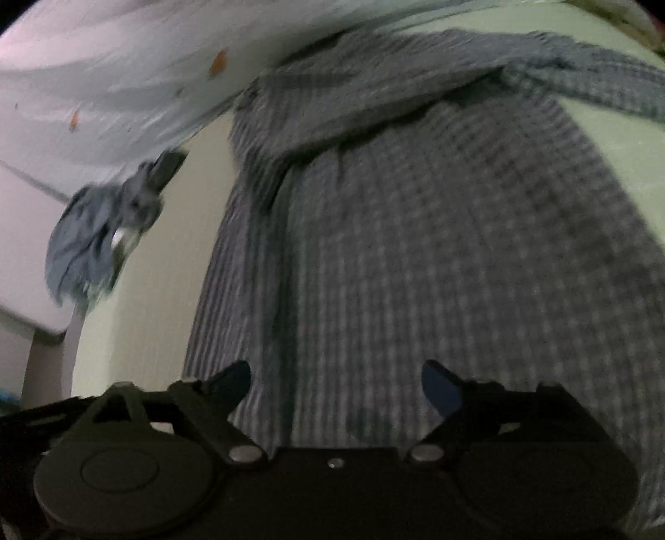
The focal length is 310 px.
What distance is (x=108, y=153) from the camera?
61.2 cm

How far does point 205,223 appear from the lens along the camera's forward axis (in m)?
0.410

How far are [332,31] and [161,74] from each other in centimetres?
33.4

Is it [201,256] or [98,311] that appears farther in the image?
[98,311]

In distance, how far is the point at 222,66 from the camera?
1.398 feet

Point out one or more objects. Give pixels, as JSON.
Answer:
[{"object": "fabric", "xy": [416, 249]}]

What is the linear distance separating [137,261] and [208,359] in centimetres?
33.4

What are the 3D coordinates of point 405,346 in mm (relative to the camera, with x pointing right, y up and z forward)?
(45, -38, 204)

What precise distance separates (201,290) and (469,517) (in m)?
0.358

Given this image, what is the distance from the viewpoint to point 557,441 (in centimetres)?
5.1

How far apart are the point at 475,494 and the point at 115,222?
2.123 feet

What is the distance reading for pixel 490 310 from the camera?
0.609 ft

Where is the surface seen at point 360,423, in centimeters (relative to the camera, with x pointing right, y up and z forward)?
(1.5, -9.1, 19.6)

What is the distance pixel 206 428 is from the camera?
6.4 centimetres

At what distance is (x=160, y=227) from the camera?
0.491 m

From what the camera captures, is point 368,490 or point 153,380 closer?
point 368,490

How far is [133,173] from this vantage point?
2.318 feet
